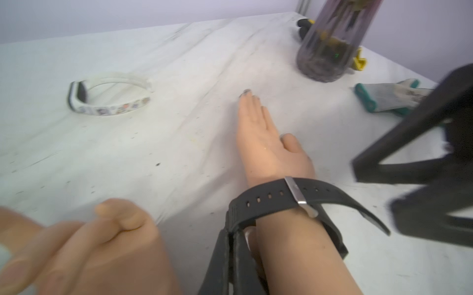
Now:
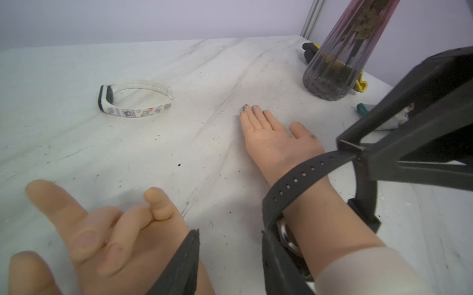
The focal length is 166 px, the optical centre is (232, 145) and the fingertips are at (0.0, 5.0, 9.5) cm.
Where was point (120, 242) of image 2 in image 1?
[60, 270]
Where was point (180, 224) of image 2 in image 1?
[151, 233]
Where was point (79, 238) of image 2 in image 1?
[5, 272]
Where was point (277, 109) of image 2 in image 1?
[267, 95]
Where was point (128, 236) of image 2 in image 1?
[73, 260]
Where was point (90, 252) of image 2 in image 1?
[17, 288]
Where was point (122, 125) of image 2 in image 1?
[96, 125]
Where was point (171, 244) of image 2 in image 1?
[137, 257]
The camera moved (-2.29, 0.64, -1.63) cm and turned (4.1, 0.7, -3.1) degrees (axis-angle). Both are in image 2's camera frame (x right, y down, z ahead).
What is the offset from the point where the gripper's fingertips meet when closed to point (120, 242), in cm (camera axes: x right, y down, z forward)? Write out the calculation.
Match in image 1: (60, 270)
Lens distortion: small
With the camera's turn undone = (60, 270) rotated by (-4.1, -0.7, 3.1) degrees = (38, 281)
Disparity in x = 38 - 120 = -82 px
Pixels from centre = 38 - 232 = -194 px
Depth = (focal length * move right - pixels from centre * move ahead) / disparity = (166 * (-2.29) - (-194) * (-1.63)) / (-82) = (-380.14 - 316.22) / (-82) = -696.36 / (-82) = 8.5 cm
Right of the camera: about -5.8 cm
Down from the camera: about 4.7 cm
From the fingertips = (right, down, depth) - fingertips = (-5.8, 4.7, 8.5) - (0.0, 5.0, 9.5) = (-5.8, -0.3, -1.0) cm
Between the fingers? no
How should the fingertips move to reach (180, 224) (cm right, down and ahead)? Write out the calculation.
Match in image 1: (151, 233)
Lens distortion: small
With the camera's turn undone = (151, 233) rotated by (-4.1, -0.7, 3.1) degrees = (140, 245)
Disparity in x = 140 - 180 = -40 px
Pixels from centre = 140 - 232 = -92 px
Depth = (focal length * move right - pixels from centre * move ahead) / disparity = (166 * (-2.29) - (-92) * (-1.63)) / (-40) = (-380.14 - 149.96) / (-40) = -530.1 / (-40) = 13.3 cm
Right of the camera: about -4.2 cm
Down from the camera: about 5.9 cm
From the fingertips = (right, down, depth) - fingertips = (-4.2, 5.9, 13.3) - (0.0, 5.0, 9.5) = (-4.2, 0.9, 3.8) cm
Between the fingers? no
